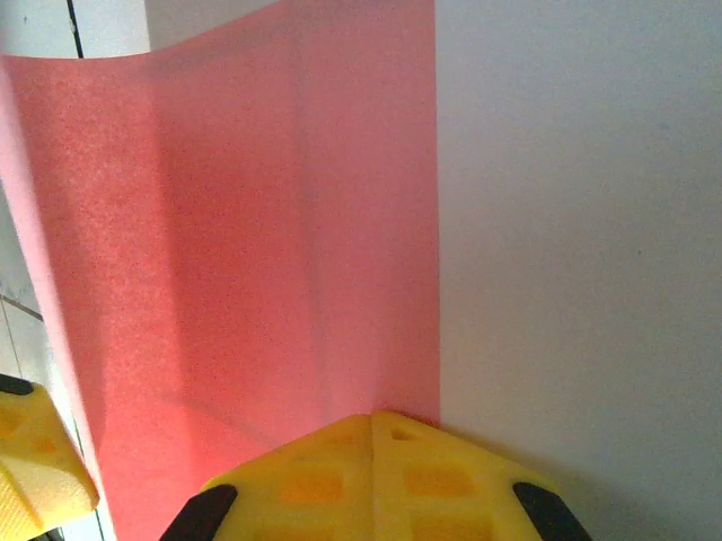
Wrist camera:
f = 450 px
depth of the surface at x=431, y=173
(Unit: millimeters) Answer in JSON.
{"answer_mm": 73}
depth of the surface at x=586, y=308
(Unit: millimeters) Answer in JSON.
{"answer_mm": 63}
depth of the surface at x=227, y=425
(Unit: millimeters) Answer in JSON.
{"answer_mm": 137}
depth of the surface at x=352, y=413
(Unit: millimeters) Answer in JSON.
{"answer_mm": 99}
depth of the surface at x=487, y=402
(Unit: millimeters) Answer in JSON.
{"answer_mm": 76}
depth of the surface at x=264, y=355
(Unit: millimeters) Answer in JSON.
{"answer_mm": 115}
